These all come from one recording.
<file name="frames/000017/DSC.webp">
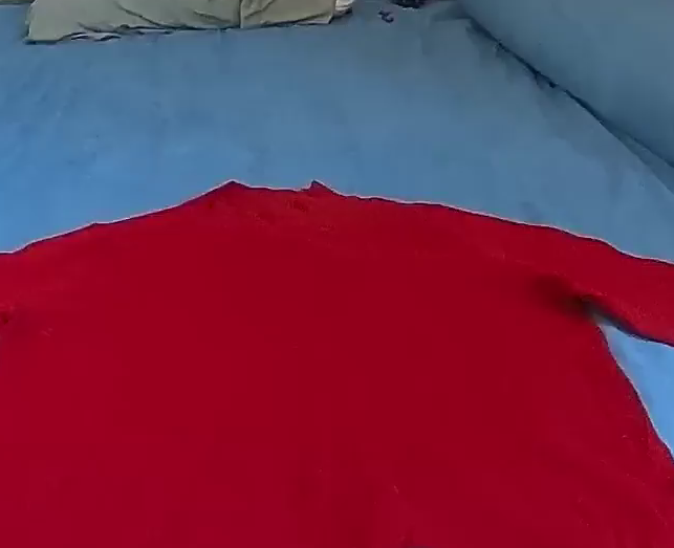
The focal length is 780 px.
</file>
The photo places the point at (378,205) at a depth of 29.6 inches.
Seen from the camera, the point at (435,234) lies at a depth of 27.6 inches.
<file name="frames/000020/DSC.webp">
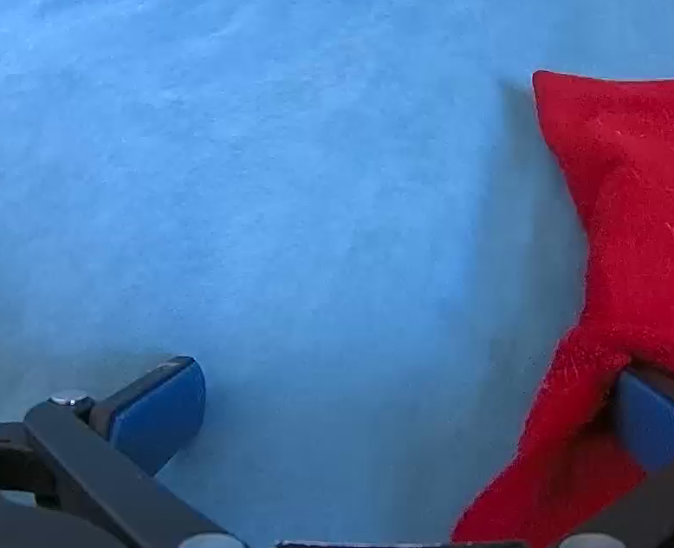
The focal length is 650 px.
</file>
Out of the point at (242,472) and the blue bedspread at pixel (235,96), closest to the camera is the point at (242,472).
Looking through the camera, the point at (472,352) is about 6.0 inches away.
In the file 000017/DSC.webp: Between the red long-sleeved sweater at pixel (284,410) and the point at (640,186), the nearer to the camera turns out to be the red long-sleeved sweater at pixel (284,410).
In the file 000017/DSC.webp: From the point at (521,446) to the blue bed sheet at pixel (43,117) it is 31.2 inches.
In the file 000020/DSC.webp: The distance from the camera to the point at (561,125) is 8.2 inches.
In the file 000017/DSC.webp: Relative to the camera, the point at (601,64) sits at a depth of 38.5 inches.
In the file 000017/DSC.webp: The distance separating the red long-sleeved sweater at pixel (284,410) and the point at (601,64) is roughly 28.5 inches.
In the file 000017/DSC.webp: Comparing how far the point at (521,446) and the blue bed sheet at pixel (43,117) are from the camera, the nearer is the point at (521,446).
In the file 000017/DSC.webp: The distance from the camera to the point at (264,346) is 21.7 inches.
